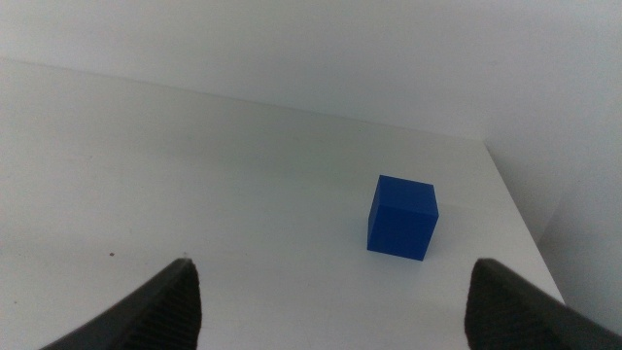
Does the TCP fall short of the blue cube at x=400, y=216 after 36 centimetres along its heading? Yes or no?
No.
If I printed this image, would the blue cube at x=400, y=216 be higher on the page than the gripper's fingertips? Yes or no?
Yes.
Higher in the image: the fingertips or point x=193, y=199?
Point x=193, y=199.
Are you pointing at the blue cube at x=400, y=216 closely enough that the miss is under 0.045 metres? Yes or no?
No.
